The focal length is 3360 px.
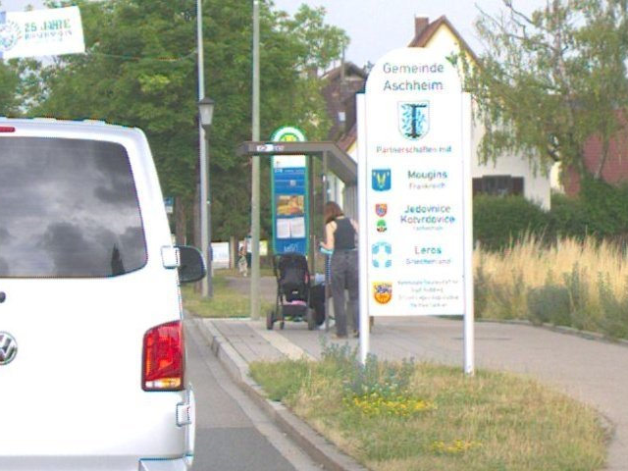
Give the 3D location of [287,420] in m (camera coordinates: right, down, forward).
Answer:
(-0.21, 1.44, 26.37)

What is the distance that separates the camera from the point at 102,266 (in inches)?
527

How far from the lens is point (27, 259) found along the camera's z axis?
1325 cm

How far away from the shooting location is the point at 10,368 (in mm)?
13266

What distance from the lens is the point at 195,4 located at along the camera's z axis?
76.3 metres

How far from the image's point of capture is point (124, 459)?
1333cm

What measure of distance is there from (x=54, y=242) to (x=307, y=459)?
9.02 m

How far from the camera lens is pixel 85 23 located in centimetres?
7236

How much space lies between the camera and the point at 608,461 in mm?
20021

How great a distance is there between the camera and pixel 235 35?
76.4m

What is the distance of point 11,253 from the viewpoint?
1335cm

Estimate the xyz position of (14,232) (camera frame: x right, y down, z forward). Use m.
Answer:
(-1.19, -0.01, 13.35)

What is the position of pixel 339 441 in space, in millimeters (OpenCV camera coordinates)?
(168, 1372, 22627)
